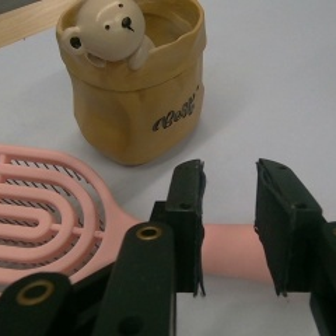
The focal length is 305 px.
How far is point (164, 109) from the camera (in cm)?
16.8
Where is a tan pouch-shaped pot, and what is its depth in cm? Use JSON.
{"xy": [136, 98], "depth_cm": 15.4}
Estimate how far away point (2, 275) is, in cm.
12.3
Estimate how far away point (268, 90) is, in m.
0.245
